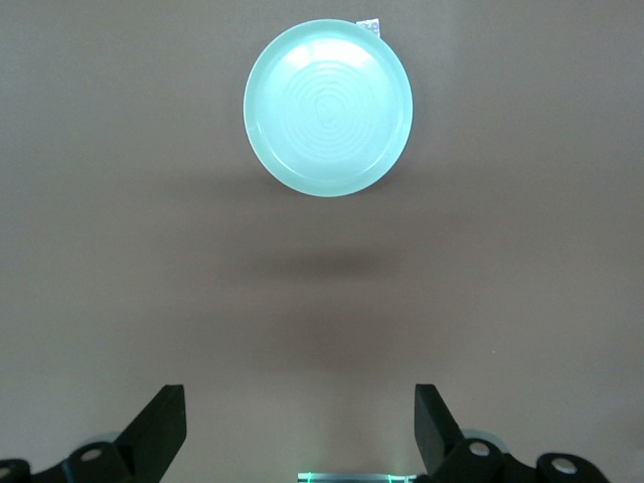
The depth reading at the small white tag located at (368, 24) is 41cm.
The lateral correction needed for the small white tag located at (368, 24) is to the right.
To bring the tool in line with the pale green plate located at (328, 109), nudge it right.
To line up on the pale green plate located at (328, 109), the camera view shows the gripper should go up.
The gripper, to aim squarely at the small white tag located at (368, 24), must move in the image up.
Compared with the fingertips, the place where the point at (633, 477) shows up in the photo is lower.
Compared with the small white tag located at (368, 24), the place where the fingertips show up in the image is lower.
